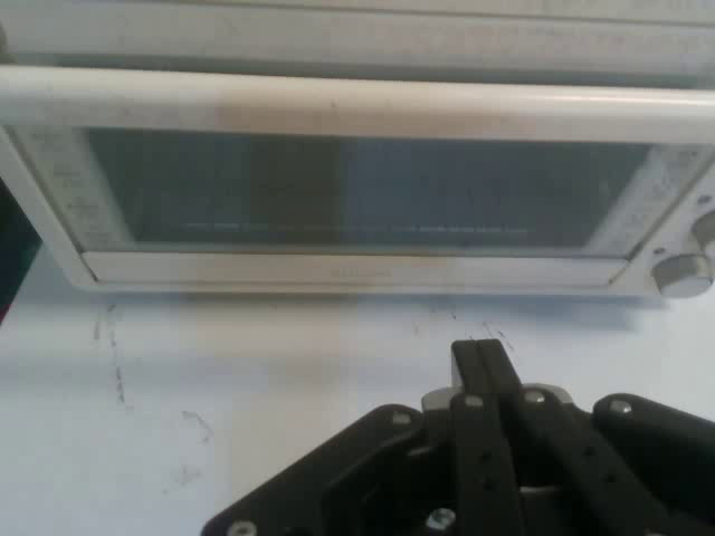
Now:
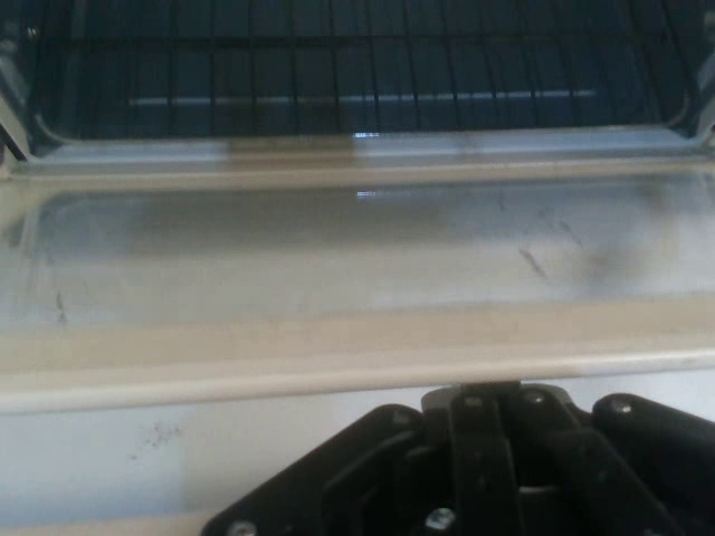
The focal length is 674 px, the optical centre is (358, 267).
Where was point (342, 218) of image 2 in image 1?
[333, 318]
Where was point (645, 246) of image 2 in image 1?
[561, 352]
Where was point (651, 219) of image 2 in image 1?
[568, 331]
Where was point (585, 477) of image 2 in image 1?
on the gripper
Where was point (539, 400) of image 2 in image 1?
on the gripper
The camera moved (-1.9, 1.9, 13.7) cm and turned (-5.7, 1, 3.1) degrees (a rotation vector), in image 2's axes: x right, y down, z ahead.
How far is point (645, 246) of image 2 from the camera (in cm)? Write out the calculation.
Match in image 1: (561, 352)
Lens distortion: small
With the camera's turn undone = (561, 352) rotated by (5.7, -1, -3.1) degrees = (549, 274)
Shift in x = 549 - 645 = -96 px
Pixels from centre = 549 - 358 = 191 px
Depth = (focal length × move right - pixels from centre × move ahead) / shift = (674 × (-1.9) - 191 × 13.7) / (-96) = (-1280.6 - 2616.7) / (-96) = -3897.3 / (-96) = 40.6 cm
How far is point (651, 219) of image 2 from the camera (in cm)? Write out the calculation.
Match in image 1: (568, 331)
Lens distortion: small
With the camera's turn undone = (568, 331) rotated by (5.7, -1, -3.1) degrees = (556, 253)
Shift in x = 556 - 651 = -95 px
Pixels from centre = 556 - 358 = 198 px
Depth = (focal length × move right - pixels from centre × move ahead) / shift = (674 × (-1.9) - 198 × 13.7) / (-95) = (-1280.6 - 2712.6) / (-95) = -3993.2 / (-95) = 42.0 cm
